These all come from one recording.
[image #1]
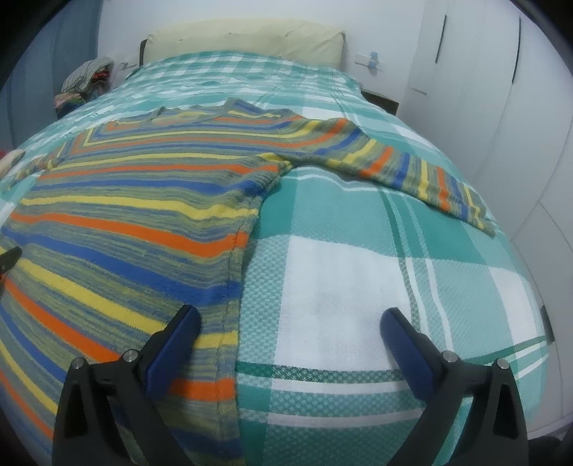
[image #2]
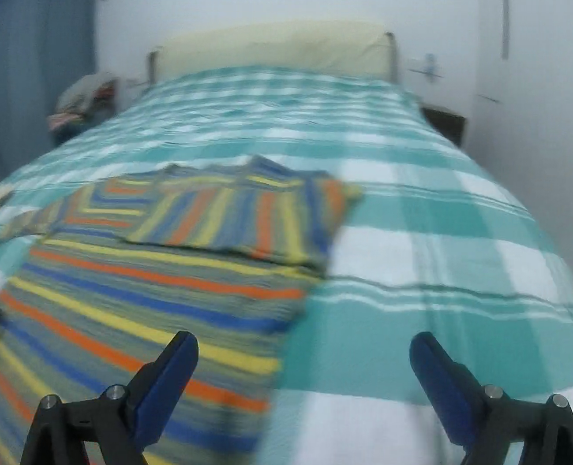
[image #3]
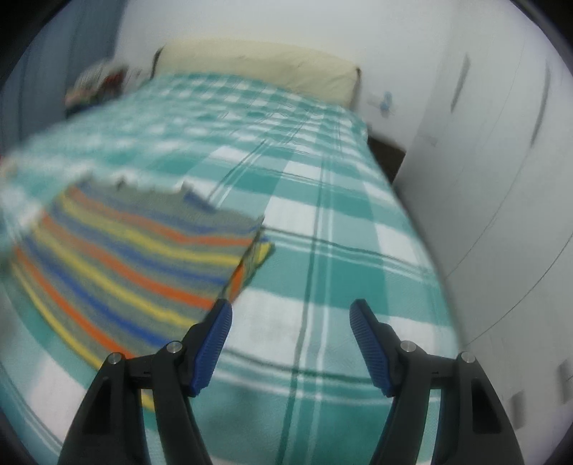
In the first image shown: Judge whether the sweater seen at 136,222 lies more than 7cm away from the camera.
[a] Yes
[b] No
a
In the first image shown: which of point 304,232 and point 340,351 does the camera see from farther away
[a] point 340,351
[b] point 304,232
b
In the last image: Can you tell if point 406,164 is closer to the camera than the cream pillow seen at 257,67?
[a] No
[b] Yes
a
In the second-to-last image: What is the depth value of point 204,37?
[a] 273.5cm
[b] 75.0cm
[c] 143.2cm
c
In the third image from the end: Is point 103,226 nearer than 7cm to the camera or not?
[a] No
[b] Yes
a
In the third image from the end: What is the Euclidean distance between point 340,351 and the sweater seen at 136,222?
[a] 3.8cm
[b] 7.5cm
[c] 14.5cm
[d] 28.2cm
c
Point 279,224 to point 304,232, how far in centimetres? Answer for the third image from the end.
1.7cm.
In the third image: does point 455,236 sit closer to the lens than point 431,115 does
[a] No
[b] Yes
b
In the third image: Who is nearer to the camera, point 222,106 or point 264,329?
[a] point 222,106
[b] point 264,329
b
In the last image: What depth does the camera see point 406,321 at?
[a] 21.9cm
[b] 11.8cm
a
